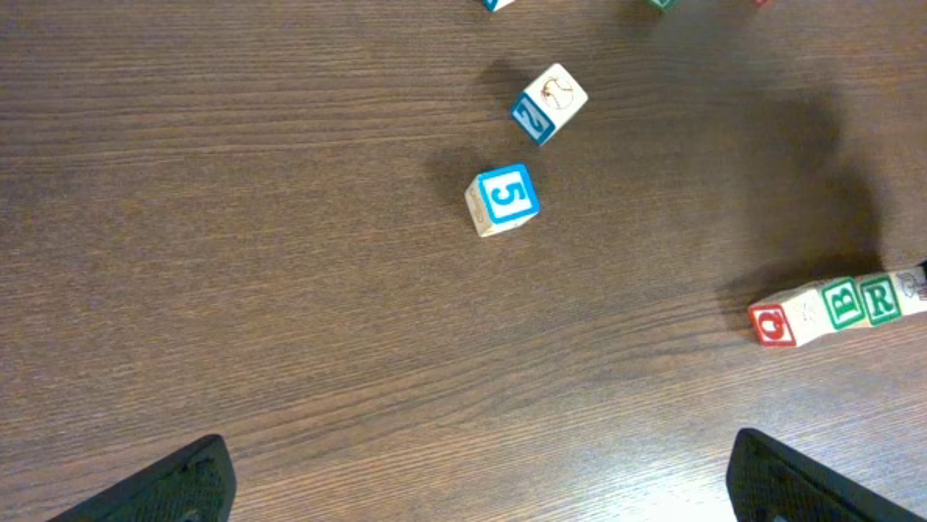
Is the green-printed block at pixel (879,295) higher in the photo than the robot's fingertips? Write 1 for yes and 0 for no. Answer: 1
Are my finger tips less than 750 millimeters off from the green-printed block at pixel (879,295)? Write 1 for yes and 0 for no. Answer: 1
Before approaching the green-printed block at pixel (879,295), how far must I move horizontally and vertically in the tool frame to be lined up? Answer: 260 millimeters to the right, 81 millimeters down
